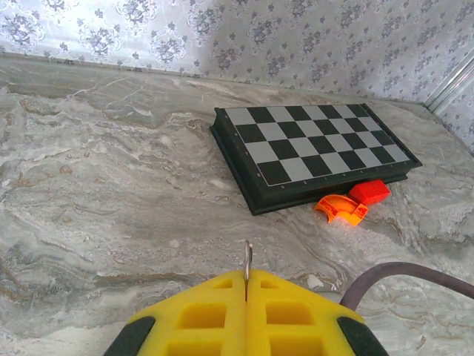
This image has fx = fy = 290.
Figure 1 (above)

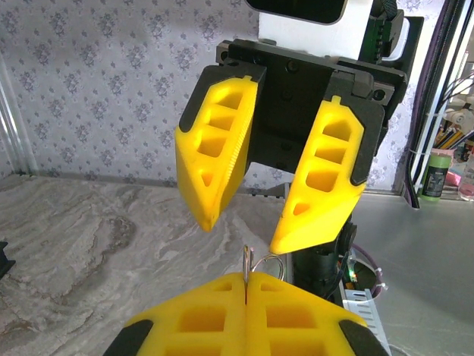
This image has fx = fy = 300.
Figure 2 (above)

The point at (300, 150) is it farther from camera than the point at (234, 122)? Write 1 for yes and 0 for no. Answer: 1
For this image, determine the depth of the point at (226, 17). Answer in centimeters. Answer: 62.9
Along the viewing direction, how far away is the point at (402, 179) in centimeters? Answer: 71.3
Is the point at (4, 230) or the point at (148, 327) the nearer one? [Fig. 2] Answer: point at (148, 327)
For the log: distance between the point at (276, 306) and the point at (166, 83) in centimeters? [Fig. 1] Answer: 53.0
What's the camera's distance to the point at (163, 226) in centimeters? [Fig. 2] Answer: 59.1
